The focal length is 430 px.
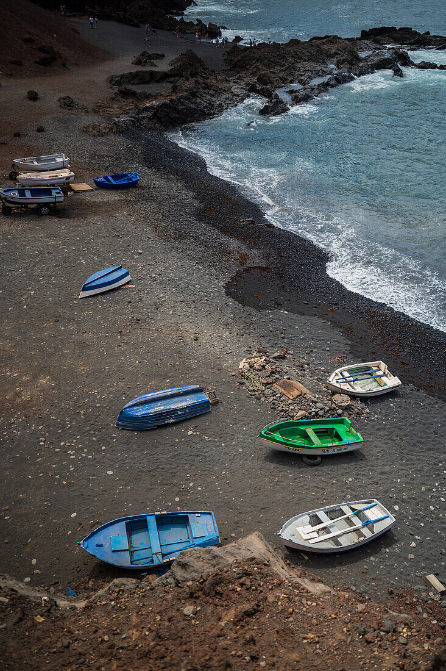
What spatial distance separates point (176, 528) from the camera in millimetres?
10969

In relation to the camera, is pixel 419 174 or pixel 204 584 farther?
pixel 419 174

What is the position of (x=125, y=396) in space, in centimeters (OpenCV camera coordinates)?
(-329, 205, 1466)

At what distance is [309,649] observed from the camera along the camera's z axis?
7.80 metres

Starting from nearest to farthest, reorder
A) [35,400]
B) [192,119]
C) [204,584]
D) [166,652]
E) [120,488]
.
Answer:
[166,652] < [204,584] < [120,488] < [35,400] < [192,119]

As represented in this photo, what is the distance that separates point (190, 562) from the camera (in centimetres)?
953

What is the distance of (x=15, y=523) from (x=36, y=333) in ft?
25.7

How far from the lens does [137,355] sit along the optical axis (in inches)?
643

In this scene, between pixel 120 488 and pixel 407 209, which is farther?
pixel 407 209

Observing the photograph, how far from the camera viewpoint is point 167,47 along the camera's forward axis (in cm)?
5850

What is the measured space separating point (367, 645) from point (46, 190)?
25264 mm

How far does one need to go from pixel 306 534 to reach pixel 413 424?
6443 mm

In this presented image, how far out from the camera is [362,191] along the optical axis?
31.4 metres

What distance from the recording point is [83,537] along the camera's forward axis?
426 inches

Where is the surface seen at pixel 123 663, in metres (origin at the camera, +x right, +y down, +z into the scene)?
(-1.67, 5.51, 7.28)

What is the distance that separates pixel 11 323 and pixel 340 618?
1495 cm

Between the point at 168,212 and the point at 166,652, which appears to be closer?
the point at 166,652

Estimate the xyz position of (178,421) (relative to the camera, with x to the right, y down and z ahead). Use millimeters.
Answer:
(-1427, 2766, 14000)

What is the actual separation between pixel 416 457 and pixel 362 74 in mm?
60272

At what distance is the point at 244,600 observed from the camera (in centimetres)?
862

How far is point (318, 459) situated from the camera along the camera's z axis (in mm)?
13328

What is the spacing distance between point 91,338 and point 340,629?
41.5 feet

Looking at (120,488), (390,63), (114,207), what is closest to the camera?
(120,488)
